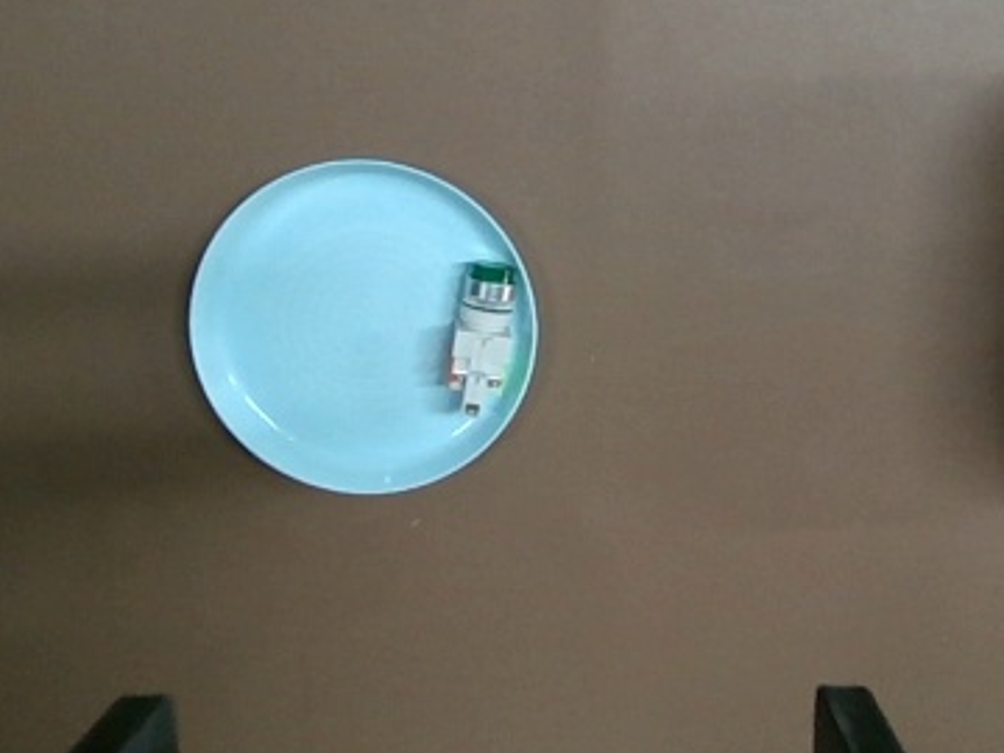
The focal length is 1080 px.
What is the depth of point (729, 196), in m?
0.596
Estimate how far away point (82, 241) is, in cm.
57.8
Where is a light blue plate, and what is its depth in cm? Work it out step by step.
Pixel: (327, 283)
Endpoints: (191, 326), (536, 326)
Apparent span = 536 - 191 = 345 px
Real span ≈ 18.6 cm
Distance = focal length · real span / apparent span = 1080 · 18.6 / 345 = 58.2 cm
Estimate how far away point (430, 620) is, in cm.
63.9
